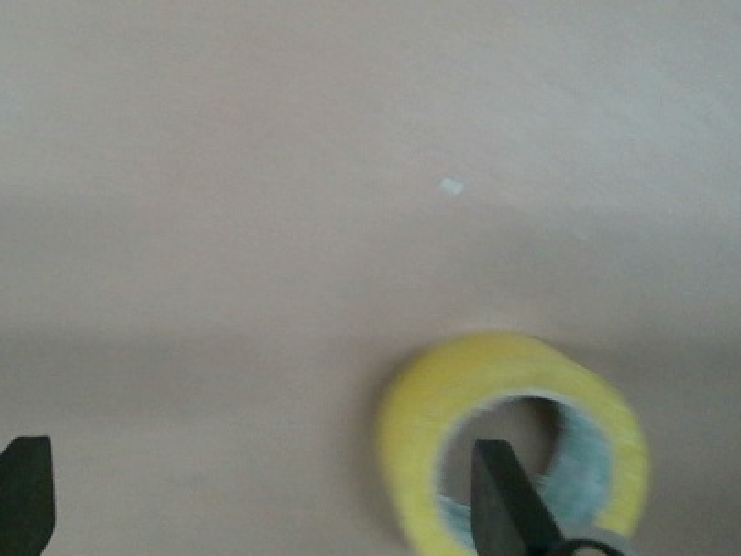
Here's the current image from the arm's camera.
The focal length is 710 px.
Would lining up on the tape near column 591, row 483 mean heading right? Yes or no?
Yes.
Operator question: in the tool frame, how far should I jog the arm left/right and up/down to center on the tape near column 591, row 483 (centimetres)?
Right 13.7 cm; down 7.2 cm.
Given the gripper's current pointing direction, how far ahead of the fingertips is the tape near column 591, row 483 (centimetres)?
14.5 cm.
